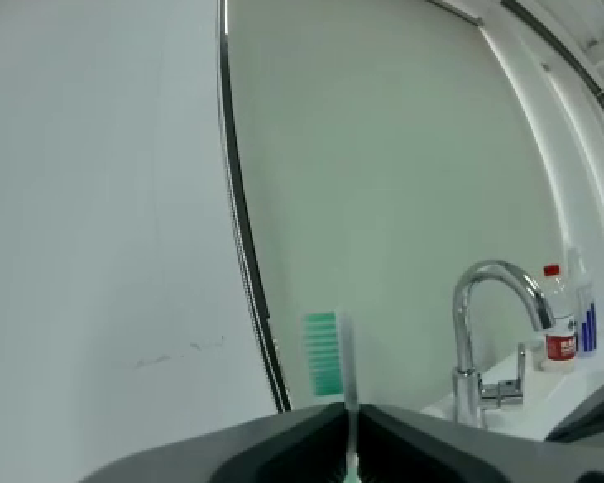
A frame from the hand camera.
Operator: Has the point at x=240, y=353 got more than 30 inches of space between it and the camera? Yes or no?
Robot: no
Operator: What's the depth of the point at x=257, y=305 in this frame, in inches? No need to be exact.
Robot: 18 inches
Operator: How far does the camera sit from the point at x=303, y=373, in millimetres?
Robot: 443 millimetres
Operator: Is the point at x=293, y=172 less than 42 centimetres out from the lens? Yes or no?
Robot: no
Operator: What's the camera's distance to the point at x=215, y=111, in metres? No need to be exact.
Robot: 0.37 metres
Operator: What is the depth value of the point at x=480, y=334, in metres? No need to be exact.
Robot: 0.57 metres
